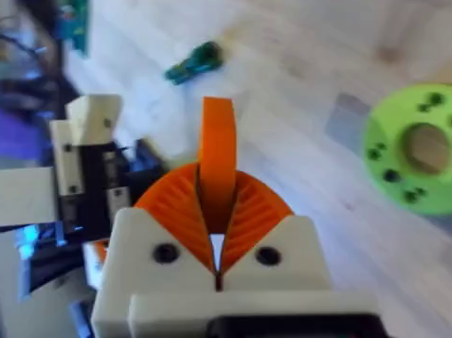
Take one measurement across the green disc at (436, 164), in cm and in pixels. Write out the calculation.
Physical size ≈ 8.5 cm
Opposite edges: (436, 84), (436, 214)
Size in the image = 214 − 84 = 130 px
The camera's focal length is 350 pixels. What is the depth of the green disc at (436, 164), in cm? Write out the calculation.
Depth = focal length × physical size ÷ size in the image = 350 × 8.5 ÷ 130 = 22.9 cm
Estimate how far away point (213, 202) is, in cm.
16.0
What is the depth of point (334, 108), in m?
0.304
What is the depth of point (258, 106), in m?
0.377
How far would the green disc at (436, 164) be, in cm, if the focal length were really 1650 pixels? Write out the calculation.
Depth = focal length × physical size ÷ size in the image = 1650 × 8.5 ÷ 130 = 107.9 cm
